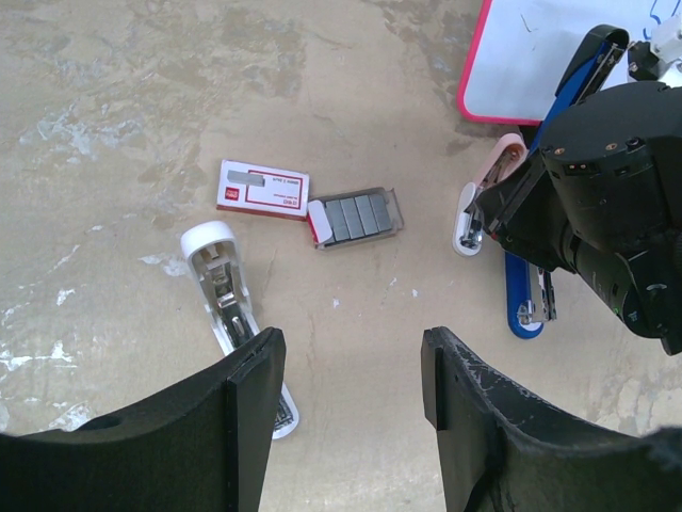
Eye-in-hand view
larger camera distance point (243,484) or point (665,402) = point (665,402)
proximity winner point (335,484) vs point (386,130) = point (335,484)
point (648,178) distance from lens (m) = 0.168
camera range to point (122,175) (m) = 0.354
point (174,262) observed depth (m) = 0.351
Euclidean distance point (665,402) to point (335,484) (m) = 0.356
